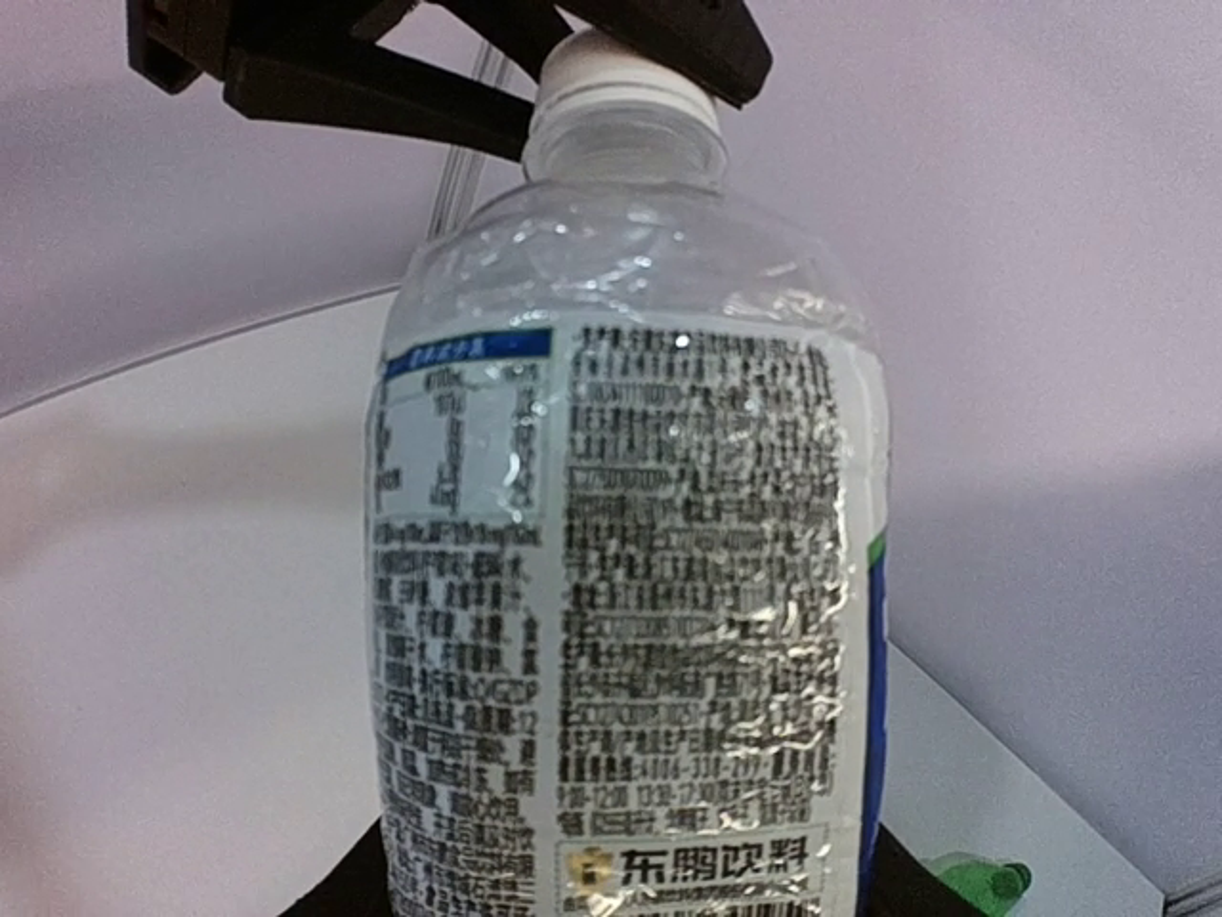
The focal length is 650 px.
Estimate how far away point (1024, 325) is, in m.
0.416
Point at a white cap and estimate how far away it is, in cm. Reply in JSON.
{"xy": [592, 67], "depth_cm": 8.7}
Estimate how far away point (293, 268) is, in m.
0.605
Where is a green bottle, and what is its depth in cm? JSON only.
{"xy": [995, 887], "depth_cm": 34.8}
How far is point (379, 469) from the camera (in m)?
0.063
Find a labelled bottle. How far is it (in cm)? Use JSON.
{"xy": [625, 501], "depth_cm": 5.7}
